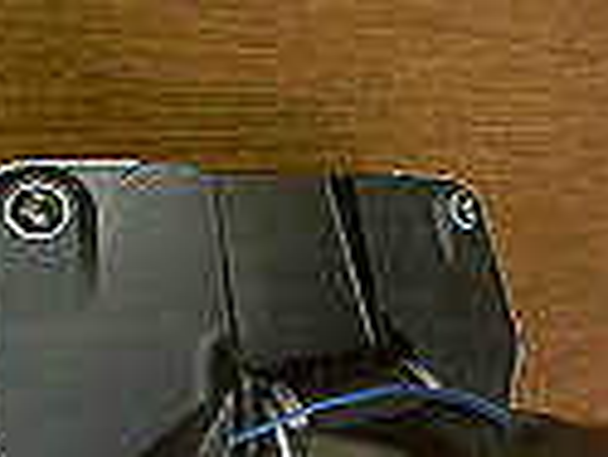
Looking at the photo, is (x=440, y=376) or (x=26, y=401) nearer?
(x=26, y=401)

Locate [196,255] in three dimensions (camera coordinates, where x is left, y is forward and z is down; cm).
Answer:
(11.4, 46.8, 2.8)

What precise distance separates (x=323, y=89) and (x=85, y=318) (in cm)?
67.1

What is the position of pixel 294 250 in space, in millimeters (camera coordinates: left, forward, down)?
(13, 558, 28)

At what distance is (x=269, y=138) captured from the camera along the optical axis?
81.1cm

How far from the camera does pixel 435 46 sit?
3.331 feet

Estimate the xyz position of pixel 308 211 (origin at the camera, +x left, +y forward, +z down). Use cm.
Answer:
(-0.6, 59.2, -2.3)

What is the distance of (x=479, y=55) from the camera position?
1061 mm

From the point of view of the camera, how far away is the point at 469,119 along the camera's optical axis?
1031 millimetres

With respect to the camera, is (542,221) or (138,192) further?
(542,221)

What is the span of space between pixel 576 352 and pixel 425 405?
2.973ft

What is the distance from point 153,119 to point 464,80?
0.707m

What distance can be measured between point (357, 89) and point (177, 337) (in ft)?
2.276

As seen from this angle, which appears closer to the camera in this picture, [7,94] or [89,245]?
[89,245]

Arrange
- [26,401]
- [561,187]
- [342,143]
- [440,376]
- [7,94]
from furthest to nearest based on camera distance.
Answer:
[561,187], [342,143], [7,94], [440,376], [26,401]

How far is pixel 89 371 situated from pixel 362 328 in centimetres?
30.8

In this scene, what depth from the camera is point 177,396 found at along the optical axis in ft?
1.384

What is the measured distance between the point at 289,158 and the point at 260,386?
409 mm

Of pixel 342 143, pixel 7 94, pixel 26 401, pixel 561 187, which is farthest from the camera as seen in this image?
pixel 561 187

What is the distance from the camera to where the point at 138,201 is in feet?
1.508

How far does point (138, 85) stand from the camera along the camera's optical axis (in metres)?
0.794

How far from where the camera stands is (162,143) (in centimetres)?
66.3

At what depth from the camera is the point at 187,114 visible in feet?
2.666
